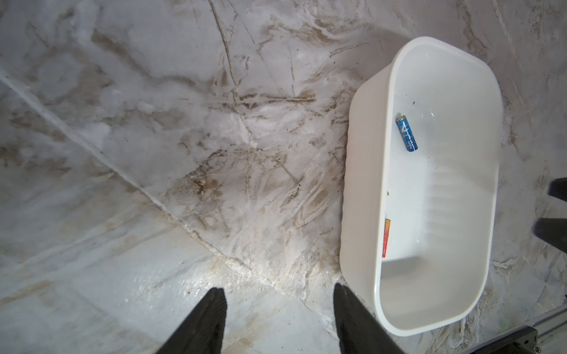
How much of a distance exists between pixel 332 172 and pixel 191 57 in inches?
6.53

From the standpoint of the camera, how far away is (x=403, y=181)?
0.26m

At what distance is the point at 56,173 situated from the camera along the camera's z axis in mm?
138

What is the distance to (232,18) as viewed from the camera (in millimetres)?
175

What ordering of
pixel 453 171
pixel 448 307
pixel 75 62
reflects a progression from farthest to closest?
1. pixel 453 171
2. pixel 448 307
3. pixel 75 62

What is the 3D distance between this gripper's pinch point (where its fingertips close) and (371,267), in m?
0.10

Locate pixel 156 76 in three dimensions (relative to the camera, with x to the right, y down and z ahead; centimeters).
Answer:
(-9.7, -8.0, 15.7)

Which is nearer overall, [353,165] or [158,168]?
[158,168]

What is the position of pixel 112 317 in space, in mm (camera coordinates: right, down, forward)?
(-129, 96, 153)

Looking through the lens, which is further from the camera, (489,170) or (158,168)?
(489,170)

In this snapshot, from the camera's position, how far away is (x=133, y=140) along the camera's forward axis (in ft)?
0.50

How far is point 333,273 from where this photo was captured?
22.6 cm

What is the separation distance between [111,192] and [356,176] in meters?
0.21

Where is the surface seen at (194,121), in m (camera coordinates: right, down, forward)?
(-0.072, -0.050, 0.168)

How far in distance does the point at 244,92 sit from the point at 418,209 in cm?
25.9

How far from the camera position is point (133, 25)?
0.15m

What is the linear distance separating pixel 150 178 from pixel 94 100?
0.06 m

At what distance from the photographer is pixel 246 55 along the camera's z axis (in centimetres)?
18.1

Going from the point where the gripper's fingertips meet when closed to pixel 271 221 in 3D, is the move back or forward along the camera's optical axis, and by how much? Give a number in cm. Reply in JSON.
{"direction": "forward", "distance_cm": 10.1}

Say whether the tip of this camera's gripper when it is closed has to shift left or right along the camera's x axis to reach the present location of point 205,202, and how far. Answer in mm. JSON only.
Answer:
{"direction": "left", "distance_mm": 65}

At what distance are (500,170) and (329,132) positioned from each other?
35.3 centimetres

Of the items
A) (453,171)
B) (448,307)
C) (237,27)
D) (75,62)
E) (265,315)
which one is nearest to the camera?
(75,62)

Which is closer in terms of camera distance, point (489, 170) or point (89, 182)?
point (89, 182)

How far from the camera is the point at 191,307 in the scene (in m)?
0.17

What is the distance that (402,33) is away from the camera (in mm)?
248

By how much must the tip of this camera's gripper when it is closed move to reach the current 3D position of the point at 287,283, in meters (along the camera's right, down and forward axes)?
(0.007, 0.045, 0.110)

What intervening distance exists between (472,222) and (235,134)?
274 millimetres
